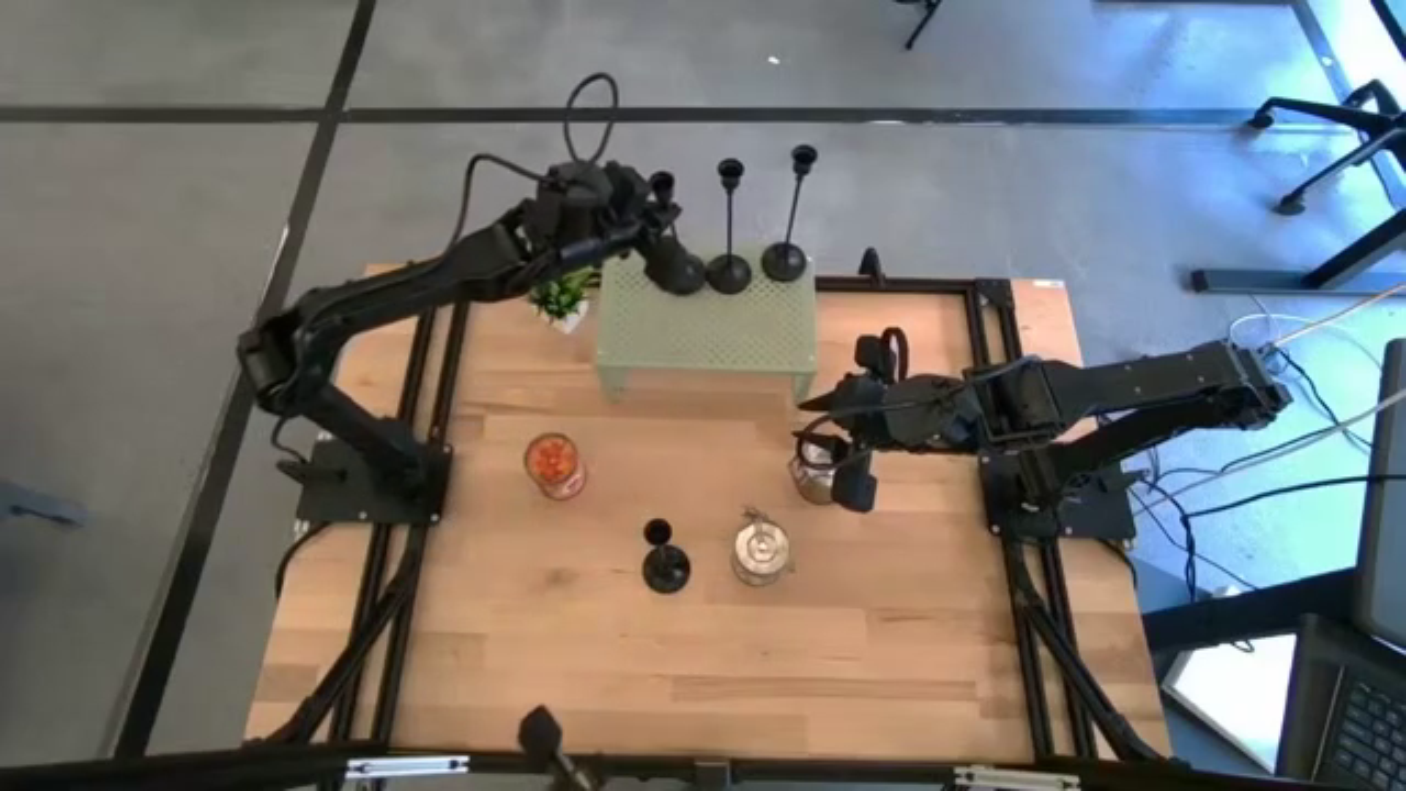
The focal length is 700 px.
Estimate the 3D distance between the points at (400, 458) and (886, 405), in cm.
61.6
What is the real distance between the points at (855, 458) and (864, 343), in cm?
12.4
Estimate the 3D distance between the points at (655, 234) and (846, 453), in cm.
34.3
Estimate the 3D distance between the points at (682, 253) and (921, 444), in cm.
33.9
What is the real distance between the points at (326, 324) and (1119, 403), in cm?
74.3
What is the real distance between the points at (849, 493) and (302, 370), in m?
0.55
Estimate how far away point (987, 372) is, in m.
0.67
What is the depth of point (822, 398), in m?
0.79
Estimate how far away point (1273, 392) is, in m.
0.69
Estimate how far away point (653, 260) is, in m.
0.82
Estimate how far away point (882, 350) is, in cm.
75.5
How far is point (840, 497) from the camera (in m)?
0.72
